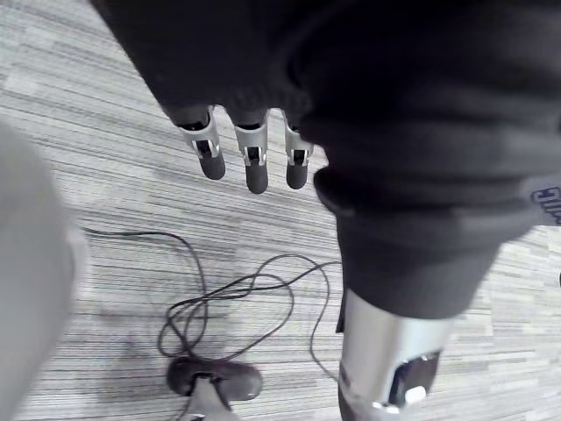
**Question:** From where this photo was taken, how far away is point (467, 328)? Roughly is fine. Reply in plain English.
**Answer:** The camera is 92 cm from point (467, 328).

**Question:** What depth does the camera see point (75, 317) at? Roughly is fine. Reply in plain English.
**Answer:** 48 cm, roughly.

**Question:** Can you tell how far point (479, 253) is from the camera? Roughly is fine. Reply in plain English.
**Answer:** It's roughly 7 cm from the lens.

**Question:** Depth to point (358, 278), please. Roughly is fine. Reply in plain English.
**Answer:** Its depth is about 8 cm.

**Question:** Say the depth of point (354, 231). Roughly is fine. Reply in plain English.
**Answer:** About 7 cm.

**Question:** From where the camera stands, is point (261, 217) or point (401, 352) closer? Reply in plain English.
**Answer:** Point (401, 352) is nearer.

